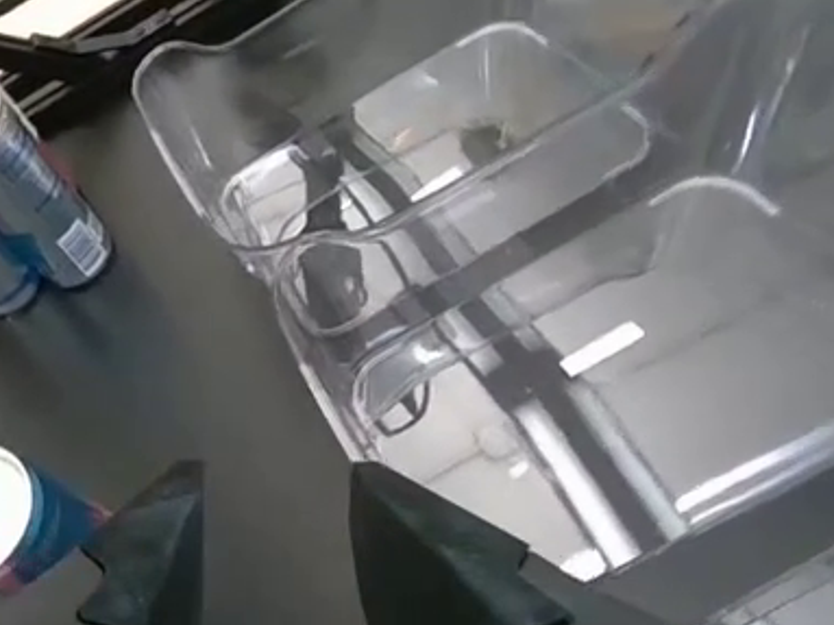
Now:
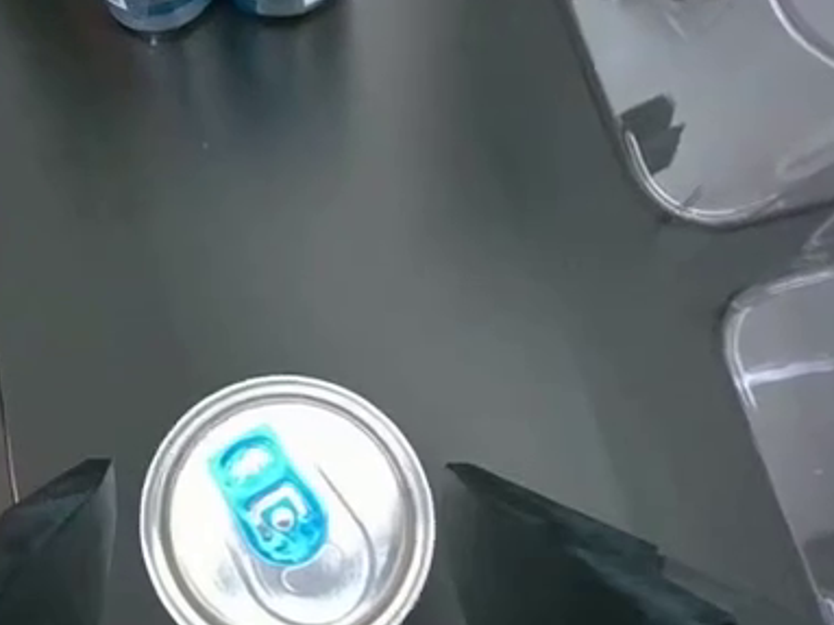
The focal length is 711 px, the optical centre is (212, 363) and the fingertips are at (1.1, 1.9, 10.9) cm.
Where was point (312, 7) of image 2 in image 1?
[93, 276]
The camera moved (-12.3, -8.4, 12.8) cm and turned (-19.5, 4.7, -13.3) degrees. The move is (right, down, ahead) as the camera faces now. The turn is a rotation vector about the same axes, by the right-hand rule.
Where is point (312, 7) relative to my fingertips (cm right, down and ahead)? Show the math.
Same point in image 1: (93, 276)
Lens distortion: small
Corrected for the turn = (93, 276) rotated by (19.5, -4.7, 13.3) degrees = (72, -31)
Shift in x = 72 − 312 = -240 px
Pixels from centre = 72 − 212 = -140 px
Depth = (focal length × move right − pixels from centre × move ahead) / shift = (711 × (-12.3) − (-140) × 12.8) / (-240) = (-8745.3 − (-1792)) / (-240) = -6953.3 / (-240) = 29.0 cm
Right of the camera ≈ 4.1 cm
Down from the camera ≈ -14.7 cm
Offset = (right, down, depth) − fingertips = (4.1, -14.7, 29.0) − (1.1, 1.9, 10.9) = (3.0, -16.6, 18.1) cm
Between the fingers? no
